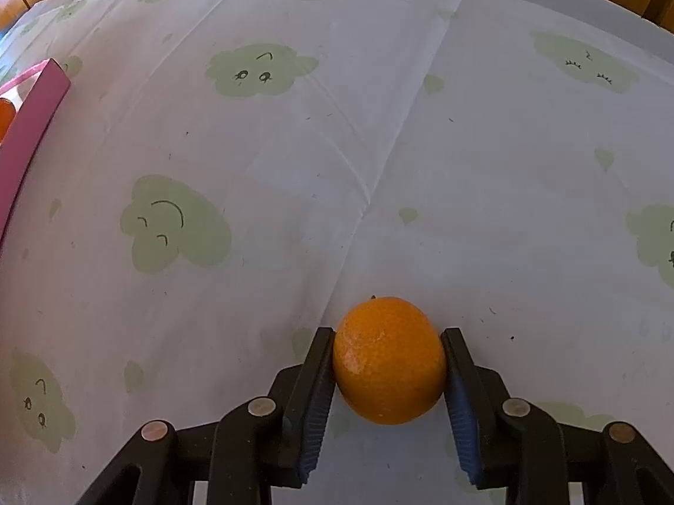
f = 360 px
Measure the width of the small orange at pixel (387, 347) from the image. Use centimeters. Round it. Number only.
3
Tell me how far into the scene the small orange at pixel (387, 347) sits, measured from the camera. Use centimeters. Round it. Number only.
9
